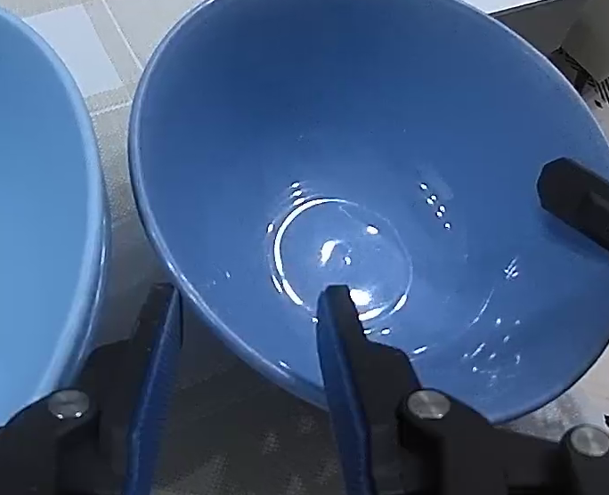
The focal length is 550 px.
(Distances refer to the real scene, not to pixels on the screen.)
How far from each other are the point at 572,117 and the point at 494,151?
43mm

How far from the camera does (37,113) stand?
0.16 metres

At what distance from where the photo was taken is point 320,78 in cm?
25.1

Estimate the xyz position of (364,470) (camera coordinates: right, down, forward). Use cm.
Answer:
(0.9, 3.3, 7.6)

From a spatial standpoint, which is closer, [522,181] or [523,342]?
[523,342]

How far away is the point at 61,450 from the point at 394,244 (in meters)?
0.21

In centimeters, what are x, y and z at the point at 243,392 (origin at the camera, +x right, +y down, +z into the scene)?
(-2.6, 6.5, 23.7)

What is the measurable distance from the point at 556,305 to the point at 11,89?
21.5 cm

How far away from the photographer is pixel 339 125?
26.1cm

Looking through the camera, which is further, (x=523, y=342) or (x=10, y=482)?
(x=523, y=342)

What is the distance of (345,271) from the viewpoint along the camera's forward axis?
0.809 feet

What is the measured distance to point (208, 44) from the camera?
0.20 meters

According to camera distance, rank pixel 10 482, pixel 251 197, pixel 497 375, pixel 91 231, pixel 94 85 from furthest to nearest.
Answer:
pixel 94 85
pixel 251 197
pixel 497 375
pixel 91 231
pixel 10 482

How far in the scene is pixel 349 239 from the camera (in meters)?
0.26

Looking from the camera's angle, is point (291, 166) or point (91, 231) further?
point (291, 166)

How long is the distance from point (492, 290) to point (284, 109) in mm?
125

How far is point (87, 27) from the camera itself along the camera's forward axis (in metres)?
0.33

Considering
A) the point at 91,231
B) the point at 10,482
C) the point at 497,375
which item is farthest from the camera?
the point at 497,375

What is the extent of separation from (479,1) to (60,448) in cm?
77.5

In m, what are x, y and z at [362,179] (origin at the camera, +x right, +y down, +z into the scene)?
(0.029, -0.033, 0.267)

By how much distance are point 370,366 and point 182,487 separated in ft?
0.50

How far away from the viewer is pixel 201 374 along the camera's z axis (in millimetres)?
236

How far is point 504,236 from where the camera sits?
240 millimetres
